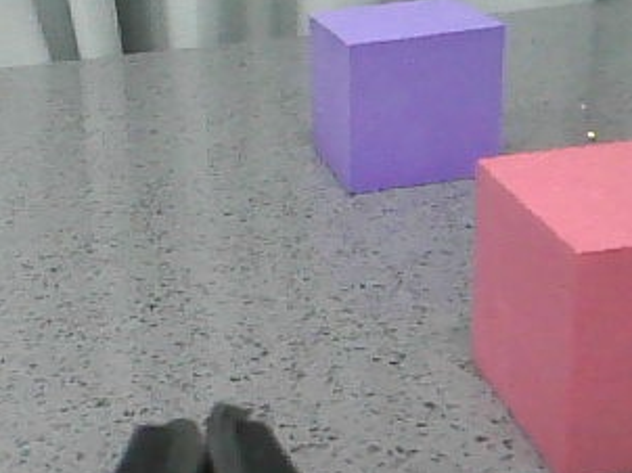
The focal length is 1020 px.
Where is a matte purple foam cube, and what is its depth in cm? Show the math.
Pixel: (409, 74)
Opposite edges: (315, 99), (501, 90)
Size in the image = sqrt((501 - 315)^2 + (99 - 90)^2) = 186 px
True size: about 7.6 cm
Distance = focal length * true size / size in the image = 1020 * 7.6 / 186 = 41.7 cm
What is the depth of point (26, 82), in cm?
59.4
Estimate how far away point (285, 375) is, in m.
0.287
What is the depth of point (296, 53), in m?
0.608
